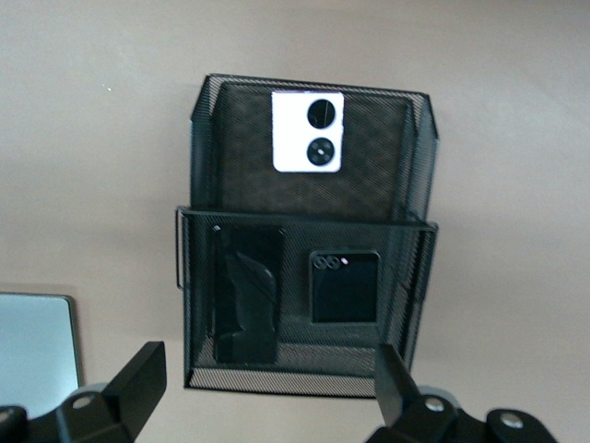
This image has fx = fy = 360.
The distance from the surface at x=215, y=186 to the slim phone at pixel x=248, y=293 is 16.4 cm.
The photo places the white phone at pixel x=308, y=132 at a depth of 38.4 cm.
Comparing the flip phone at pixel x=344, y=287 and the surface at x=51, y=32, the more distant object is the surface at x=51, y=32.
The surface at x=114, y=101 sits 45.7 cm from the camera.
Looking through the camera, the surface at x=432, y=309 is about 53.4 cm away.
